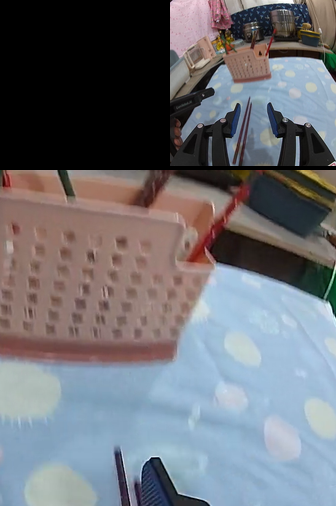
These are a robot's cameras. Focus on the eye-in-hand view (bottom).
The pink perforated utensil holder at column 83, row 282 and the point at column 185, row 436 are 14.7 cm apart.
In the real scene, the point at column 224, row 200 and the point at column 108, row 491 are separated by 72.2 cm, point to point.
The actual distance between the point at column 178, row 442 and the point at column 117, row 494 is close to 7.2 cm.
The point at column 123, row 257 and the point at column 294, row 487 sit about 24.1 cm from each other.
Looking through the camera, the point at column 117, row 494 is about 24.3 cm away.
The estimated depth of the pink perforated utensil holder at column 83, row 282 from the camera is 27.4 cm.
